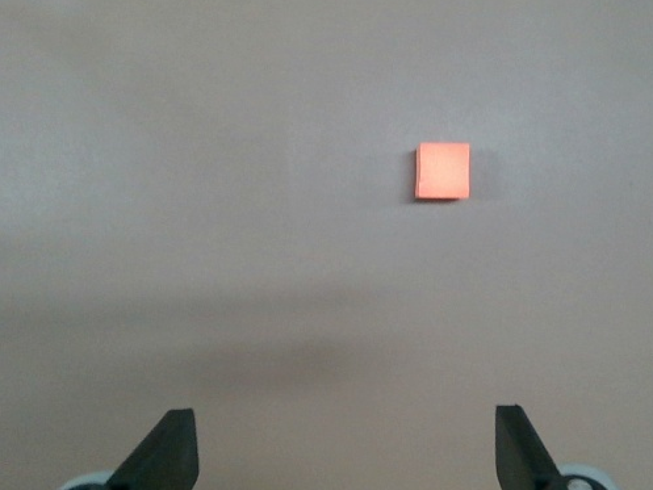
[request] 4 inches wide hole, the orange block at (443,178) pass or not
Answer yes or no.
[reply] Yes.
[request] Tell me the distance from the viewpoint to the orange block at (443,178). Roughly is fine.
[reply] It's about 61 centimeters away.
